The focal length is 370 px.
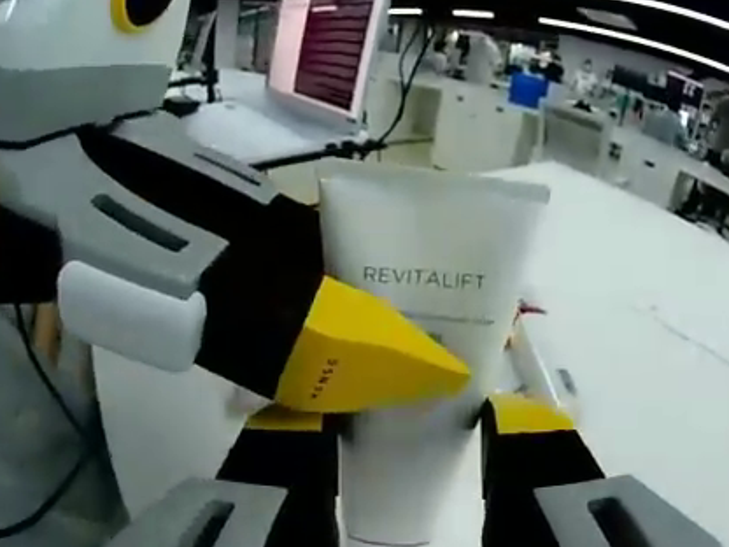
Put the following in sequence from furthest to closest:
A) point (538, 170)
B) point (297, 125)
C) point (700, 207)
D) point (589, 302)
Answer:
1. point (700, 207)
2. point (538, 170)
3. point (297, 125)
4. point (589, 302)

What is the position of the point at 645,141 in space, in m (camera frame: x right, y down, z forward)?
(2.246, -1.029, 2.215)

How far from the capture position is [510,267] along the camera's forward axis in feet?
0.300

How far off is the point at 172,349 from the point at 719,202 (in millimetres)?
3607

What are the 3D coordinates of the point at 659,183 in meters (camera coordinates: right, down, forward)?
(1.731, -0.498, 1.634)

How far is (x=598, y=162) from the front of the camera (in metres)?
1.583

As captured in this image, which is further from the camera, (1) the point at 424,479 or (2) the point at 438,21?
(2) the point at 438,21

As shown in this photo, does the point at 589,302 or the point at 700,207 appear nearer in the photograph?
the point at 589,302

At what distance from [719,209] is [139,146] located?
3.621 m

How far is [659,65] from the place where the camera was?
11.594 feet

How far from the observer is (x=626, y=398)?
0.928 feet

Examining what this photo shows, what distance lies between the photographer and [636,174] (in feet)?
5.675

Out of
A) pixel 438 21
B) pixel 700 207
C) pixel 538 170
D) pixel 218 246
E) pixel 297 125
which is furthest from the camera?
pixel 438 21

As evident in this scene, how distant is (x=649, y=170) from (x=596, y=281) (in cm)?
190.5

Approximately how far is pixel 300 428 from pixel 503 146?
8.741ft

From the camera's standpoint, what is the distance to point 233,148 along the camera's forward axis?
431 mm

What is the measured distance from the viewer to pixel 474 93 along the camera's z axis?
2.622 metres

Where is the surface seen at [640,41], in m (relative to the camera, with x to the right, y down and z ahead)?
(4.042, -3.413, 3.558)

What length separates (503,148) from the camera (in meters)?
2.383

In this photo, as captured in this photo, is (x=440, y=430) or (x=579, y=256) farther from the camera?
(x=579, y=256)

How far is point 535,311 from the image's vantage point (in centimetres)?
33.9

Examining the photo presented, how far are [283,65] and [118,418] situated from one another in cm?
62.1

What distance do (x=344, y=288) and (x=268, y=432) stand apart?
0.043m
